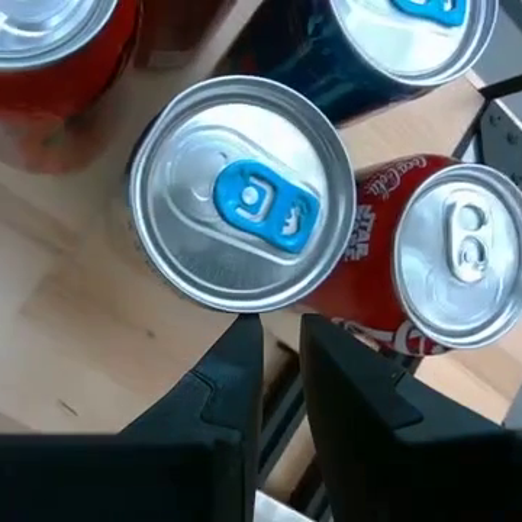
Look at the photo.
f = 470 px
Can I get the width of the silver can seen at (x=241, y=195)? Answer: 5.0 centimetres
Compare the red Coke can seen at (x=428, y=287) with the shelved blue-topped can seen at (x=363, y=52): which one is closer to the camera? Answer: the shelved blue-topped can
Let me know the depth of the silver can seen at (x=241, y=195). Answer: 10.0 centimetres
